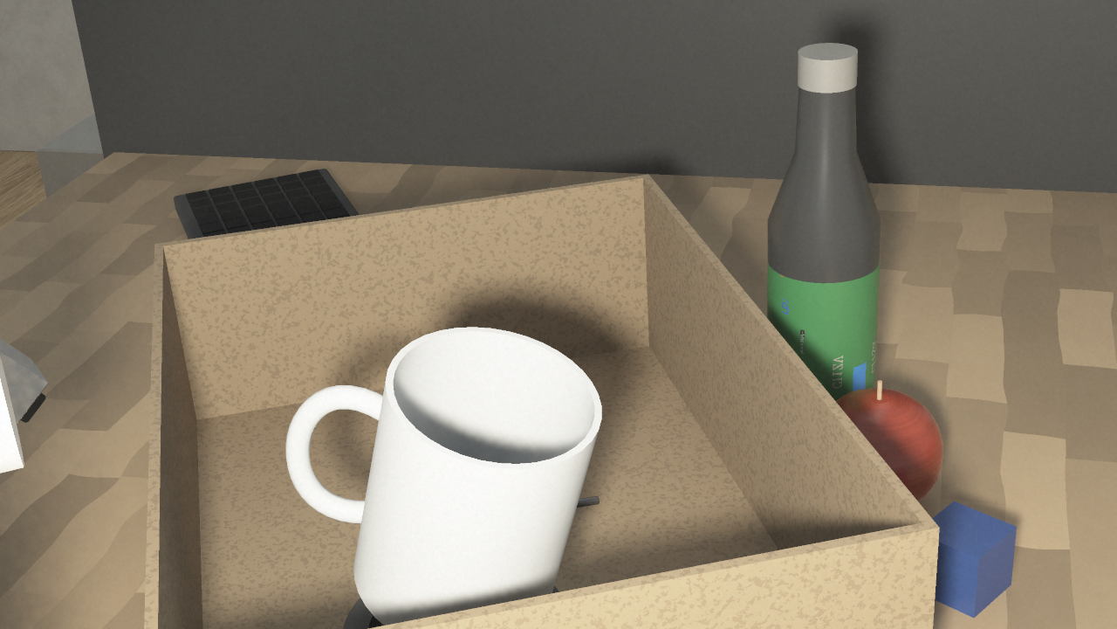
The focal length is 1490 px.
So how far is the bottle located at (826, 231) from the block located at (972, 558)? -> Roughly 182 millimetres in a straight line.
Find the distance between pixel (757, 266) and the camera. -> Estimated at 1079 millimetres.
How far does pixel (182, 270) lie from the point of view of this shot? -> Roughly 878 millimetres.
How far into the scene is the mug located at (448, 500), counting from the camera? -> About 577 millimetres.
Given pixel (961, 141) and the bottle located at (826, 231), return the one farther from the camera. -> Pixel (961, 141), I'd say.
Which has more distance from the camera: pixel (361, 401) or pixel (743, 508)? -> Pixel (743, 508) lies farther out.
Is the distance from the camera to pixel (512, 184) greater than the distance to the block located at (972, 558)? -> Yes.
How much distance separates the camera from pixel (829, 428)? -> That's 664 millimetres.
